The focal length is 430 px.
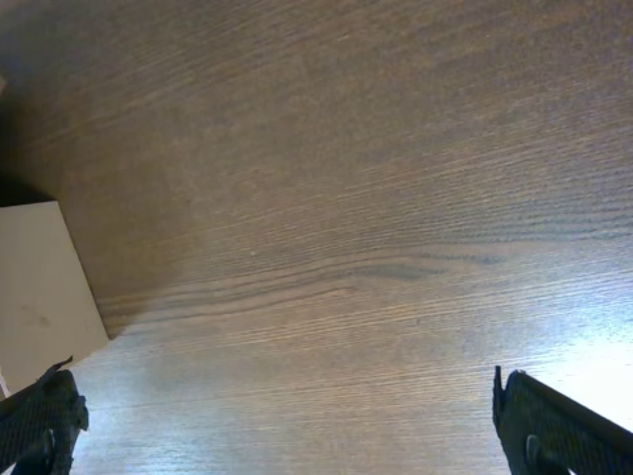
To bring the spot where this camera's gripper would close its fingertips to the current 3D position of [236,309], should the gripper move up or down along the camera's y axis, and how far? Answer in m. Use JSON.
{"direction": "down", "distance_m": 0.023}

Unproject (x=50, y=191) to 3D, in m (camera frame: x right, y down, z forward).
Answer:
(-0.232, -0.040, 0.359)

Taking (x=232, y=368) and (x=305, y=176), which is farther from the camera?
(x=232, y=368)

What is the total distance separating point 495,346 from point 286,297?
0.15m

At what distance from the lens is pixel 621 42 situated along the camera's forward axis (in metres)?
0.25

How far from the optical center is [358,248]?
12.19 inches

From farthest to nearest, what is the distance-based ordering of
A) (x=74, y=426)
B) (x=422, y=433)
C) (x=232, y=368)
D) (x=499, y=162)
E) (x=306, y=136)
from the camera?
(x=232, y=368)
(x=422, y=433)
(x=306, y=136)
(x=499, y=162)
(x=74, y=426)

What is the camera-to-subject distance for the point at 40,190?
0.36m

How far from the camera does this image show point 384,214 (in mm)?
301

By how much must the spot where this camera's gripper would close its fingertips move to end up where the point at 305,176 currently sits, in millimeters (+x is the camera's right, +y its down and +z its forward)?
(-3, -79, 213)

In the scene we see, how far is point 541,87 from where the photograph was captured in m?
0.27

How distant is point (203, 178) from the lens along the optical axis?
0.33m

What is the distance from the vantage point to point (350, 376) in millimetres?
330

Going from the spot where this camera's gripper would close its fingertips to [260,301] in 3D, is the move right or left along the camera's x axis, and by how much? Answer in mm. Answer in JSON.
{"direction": "left", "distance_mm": 38}

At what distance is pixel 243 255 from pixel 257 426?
148mm

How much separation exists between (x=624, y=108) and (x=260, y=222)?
24.0 centimetres

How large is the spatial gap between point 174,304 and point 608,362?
317 mm

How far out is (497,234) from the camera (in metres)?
0.29

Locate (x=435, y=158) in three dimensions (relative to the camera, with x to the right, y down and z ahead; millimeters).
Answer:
(78, -52, 287)

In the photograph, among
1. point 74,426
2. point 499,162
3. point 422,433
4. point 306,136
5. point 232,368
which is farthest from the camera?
point 232,368

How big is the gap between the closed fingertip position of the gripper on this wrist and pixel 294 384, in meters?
0.26

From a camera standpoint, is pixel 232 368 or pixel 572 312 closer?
pixel 572 312

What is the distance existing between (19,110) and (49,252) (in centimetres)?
12.9

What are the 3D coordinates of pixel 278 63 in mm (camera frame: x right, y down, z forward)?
(-26, -121, 297)

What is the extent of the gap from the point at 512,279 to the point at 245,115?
8.51 inches

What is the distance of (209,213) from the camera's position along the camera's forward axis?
1.082ft
